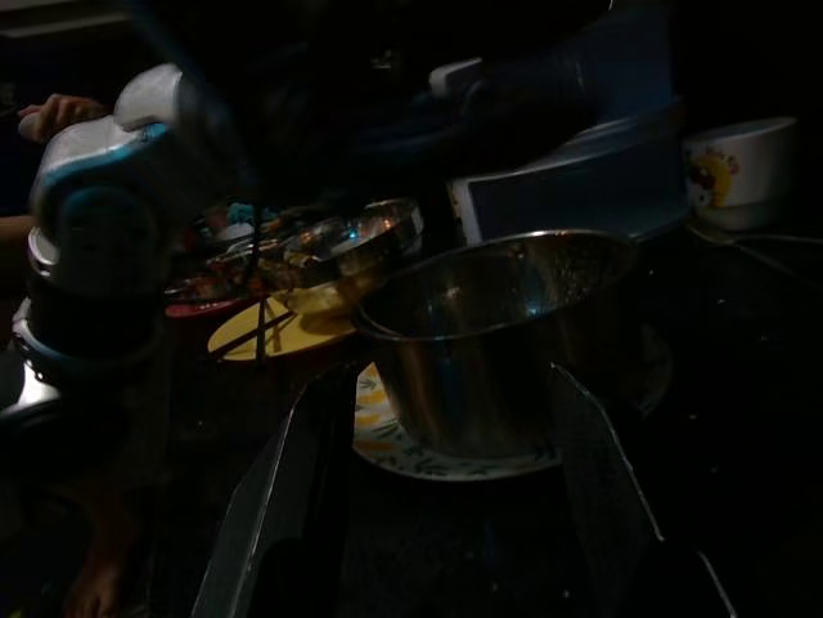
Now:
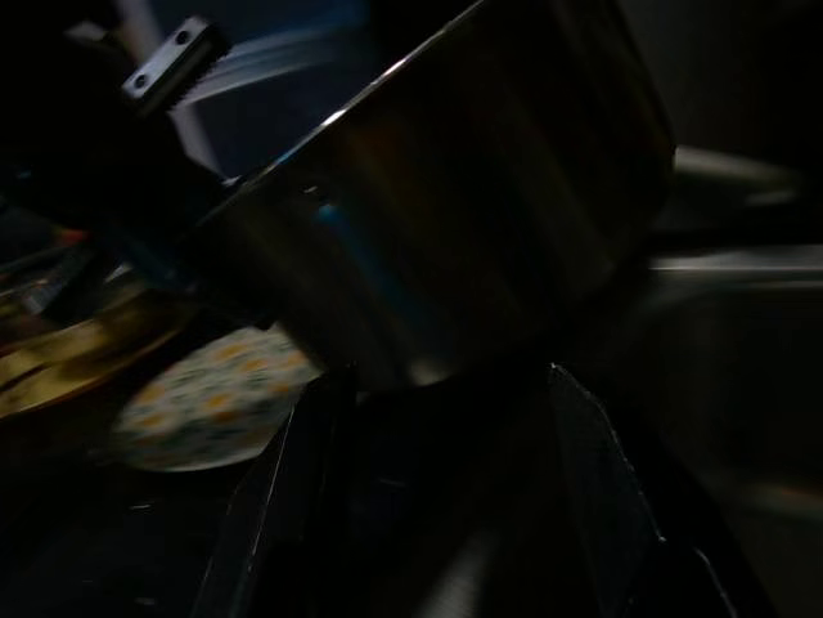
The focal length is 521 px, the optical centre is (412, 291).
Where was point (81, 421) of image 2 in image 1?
[312, 378]
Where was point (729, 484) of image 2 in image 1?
out of view
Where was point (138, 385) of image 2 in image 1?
[362, 352]
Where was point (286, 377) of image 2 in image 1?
hidden
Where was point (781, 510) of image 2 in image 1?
out of view
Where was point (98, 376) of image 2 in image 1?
[330, 335]
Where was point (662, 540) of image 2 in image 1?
on the gripper
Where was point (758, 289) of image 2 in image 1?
out of view
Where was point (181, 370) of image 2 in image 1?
hidden
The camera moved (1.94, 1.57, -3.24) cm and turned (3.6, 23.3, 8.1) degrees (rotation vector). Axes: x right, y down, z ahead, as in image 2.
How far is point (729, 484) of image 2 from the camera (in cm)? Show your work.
Match in image 1: out of view, so can't triangulate
Depth by eye: about 36.7 cm
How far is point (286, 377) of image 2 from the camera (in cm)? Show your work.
Match in image 1: hidden, so can't triangulate
Depth by eye: about 32.0 cm
